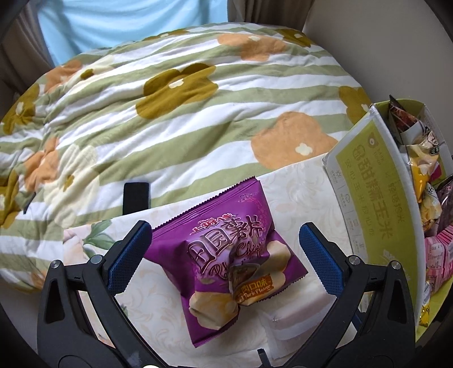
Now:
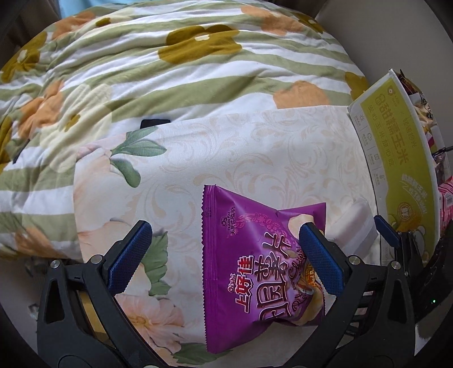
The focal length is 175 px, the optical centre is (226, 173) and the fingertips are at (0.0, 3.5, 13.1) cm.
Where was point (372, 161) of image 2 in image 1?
[351, 226]
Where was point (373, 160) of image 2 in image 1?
[352, 225]
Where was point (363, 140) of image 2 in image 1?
[341, 200]
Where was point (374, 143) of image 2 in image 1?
[352, 206]
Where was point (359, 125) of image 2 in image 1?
[337, 183]
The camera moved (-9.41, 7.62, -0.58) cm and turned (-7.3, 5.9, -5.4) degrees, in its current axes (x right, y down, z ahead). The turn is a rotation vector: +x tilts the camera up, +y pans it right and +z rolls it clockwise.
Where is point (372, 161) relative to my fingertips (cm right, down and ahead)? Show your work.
In image 1: (351, 226)
Lens distortion: too large to triangulate
Depth by eye: about 20.0 cm
Right of the camera: about 22.6 cm
Down from the camera: about -1.9 cm
Offset = (right, down, depth) - fingertips = (22.6, -1.9, 20.0) - (0.0, 3.5, 13.1) = (22.6, -5.4, 6.9) cm
If I closed now, would that point be between the fingertips? no
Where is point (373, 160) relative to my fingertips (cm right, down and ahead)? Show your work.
In image 1: (352, 225)
Lens distortion: too large to triangulate
Depth by eye: about 19.8 cm
Right of the camera: about 22.6 cm
Down from the camera: about -2.0 cm
Offset = (right, down, depth) - fingertips = (22.6, -2.0, 19.8) - (0.0, 3.5, 13.1) = (22.6, -5.5, 6.7) cm
If I closed now, would that point be between the fingertips? no
